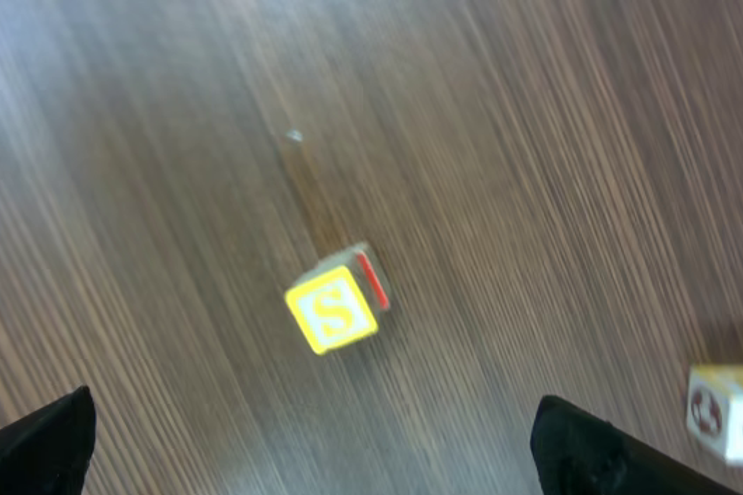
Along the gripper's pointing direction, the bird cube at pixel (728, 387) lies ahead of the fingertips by 3.4 inches.
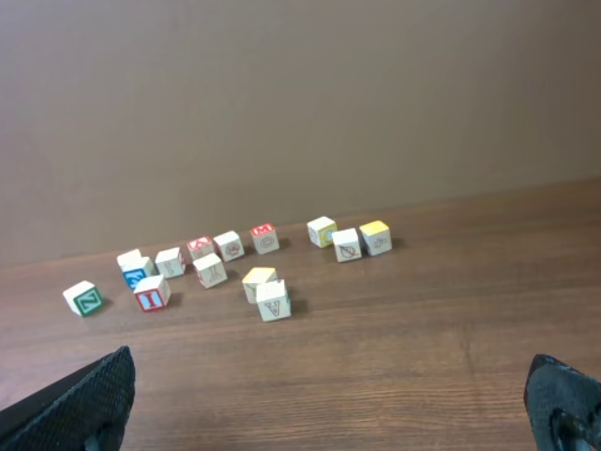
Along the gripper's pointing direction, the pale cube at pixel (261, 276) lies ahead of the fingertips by 12.7 inches.
